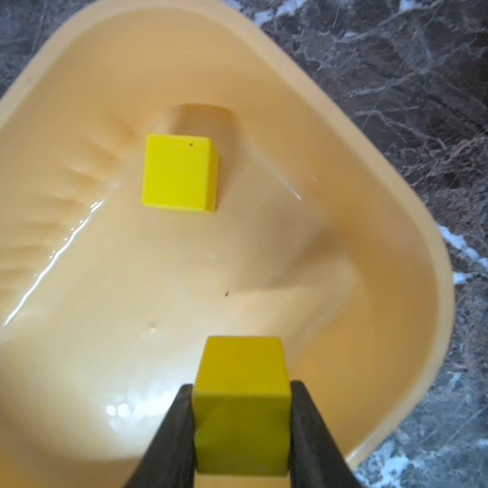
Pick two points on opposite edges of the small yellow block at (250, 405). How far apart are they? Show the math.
Physical span ≈ 2.9 cm
Edges: (192, 405), (290, 406)
Span in pixels = sqrt((290 - 192)^2 + (406 - 405)^2) = 98 px
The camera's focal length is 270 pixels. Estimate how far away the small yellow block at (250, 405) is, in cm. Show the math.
Distance = focal length * physical span / span in pixels = 270 * 2.9 / 98 = 8.0 cm
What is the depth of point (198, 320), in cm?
15.6
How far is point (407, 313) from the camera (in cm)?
10.0
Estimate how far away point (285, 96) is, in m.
0.09
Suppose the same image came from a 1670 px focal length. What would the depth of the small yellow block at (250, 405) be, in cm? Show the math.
Distance = focal length * physical span / span in pixels = 1670 * 2.9 / 98 = 49.4 cm
